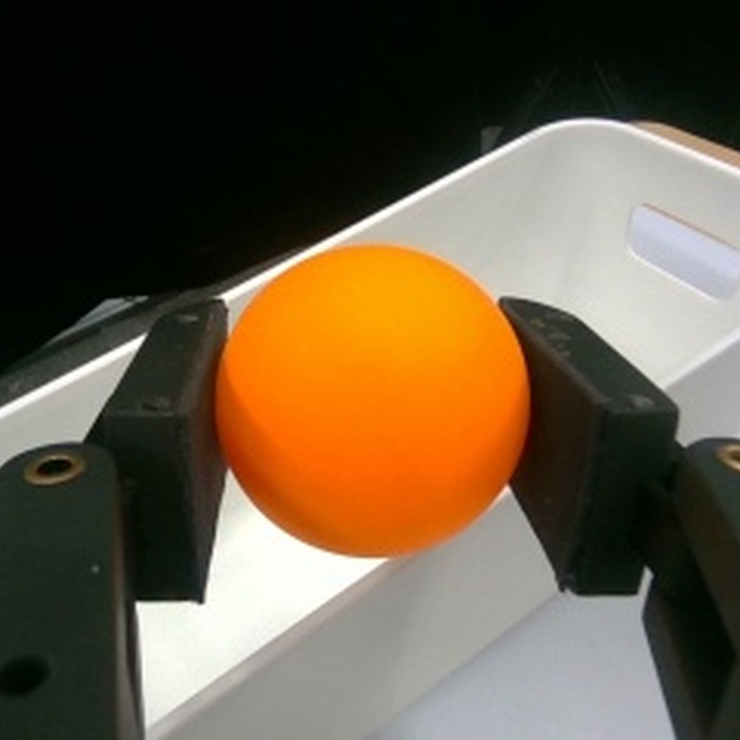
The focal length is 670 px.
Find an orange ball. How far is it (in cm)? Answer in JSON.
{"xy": [374, 396], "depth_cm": 7.8}
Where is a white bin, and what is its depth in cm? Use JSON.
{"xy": [599, 223], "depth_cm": 23.7}
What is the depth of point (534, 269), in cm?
25.4
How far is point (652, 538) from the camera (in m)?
0.08
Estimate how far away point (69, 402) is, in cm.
18.1
